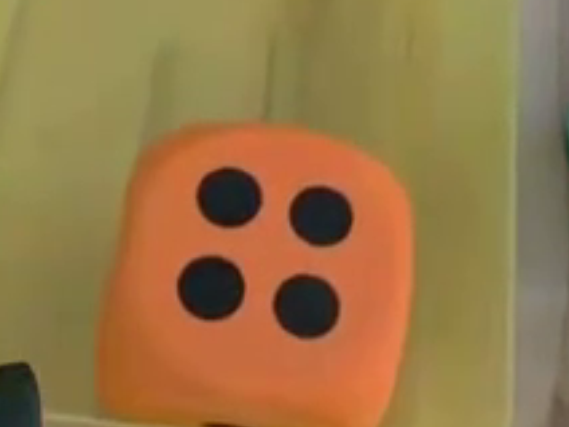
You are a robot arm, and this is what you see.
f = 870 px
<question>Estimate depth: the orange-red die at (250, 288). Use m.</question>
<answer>0.226 meters</answer>
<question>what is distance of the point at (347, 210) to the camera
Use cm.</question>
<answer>23.8 centimeters</answer>
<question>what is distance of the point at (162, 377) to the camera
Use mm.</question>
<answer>219 millimeters</answer>
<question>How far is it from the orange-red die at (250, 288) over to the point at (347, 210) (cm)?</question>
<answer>3.5 centimeters</answer>
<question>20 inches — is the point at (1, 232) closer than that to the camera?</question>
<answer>Yes</answer>
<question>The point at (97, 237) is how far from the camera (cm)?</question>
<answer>31.2 centimeters</answer>
